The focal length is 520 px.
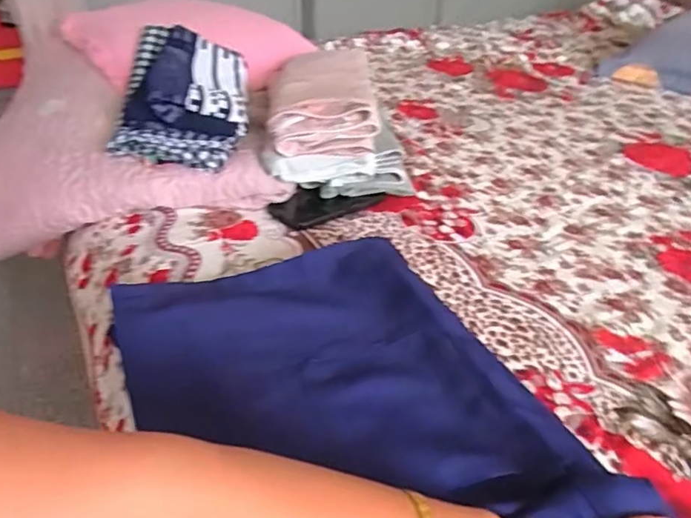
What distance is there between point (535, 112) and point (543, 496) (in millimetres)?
846

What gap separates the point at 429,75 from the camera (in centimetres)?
117.9

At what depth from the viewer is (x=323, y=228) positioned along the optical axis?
0.672 meters

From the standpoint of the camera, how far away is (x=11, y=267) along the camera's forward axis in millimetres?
1496

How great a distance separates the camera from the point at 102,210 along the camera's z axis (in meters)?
0.662

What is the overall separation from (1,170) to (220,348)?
1.469 feet

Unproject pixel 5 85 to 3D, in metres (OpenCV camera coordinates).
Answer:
(-0.819, -0.418, 1.258)

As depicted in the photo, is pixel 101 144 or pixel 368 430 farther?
pixel 101 144

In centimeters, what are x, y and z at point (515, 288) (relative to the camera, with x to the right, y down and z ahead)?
(19.4, 3.4, 59.7)

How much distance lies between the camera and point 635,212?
0.747 m

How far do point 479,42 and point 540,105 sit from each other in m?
0.445

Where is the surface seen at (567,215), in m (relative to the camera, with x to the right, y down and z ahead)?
(0.313, -0.062, 0.736)

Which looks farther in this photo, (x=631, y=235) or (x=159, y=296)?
(x=631, y=235)

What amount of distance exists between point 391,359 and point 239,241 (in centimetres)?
25.5

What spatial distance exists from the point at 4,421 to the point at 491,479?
31.7 centimetres

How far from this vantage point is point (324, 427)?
1.356 ft

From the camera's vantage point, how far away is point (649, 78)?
3.895 feet

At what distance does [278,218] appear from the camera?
687 mm

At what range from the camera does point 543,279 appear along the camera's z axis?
2.010 feet

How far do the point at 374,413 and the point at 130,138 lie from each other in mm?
451

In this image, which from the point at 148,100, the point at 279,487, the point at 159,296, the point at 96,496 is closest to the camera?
the point at 96,496

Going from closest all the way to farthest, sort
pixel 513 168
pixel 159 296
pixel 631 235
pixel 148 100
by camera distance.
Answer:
1. pixel 159 296
2. pixel 148 100
3. pixel 631 235
4. pixel 513 168
